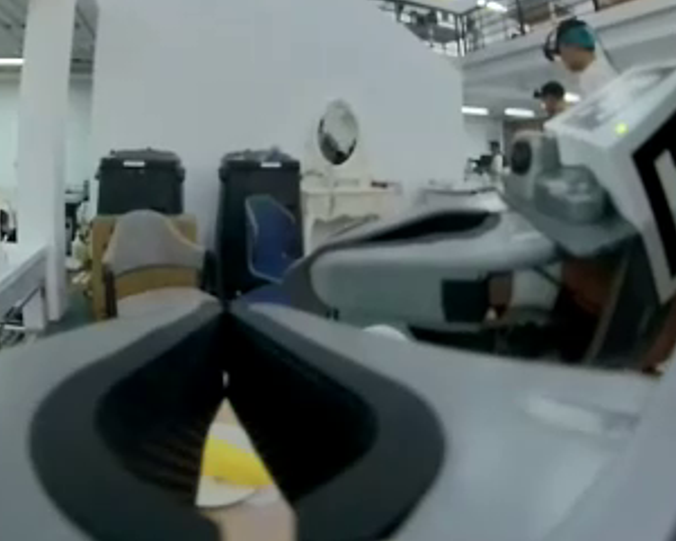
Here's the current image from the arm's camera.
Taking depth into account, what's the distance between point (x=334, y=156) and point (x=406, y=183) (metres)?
Roughly 0.93 m
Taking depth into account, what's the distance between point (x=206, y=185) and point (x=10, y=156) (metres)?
Roughly 3.49 m
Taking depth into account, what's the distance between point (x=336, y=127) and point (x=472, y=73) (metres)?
Roughly 3.70 m
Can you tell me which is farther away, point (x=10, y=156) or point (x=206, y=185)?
Point (x=10, y=156)
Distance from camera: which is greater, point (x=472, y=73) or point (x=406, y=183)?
Point (x=472, y=73)
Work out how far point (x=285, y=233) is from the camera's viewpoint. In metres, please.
Roughly 2.10 m
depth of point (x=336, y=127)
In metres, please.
Roughly 3.09 m
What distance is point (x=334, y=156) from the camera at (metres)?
Roughly 3.18 m
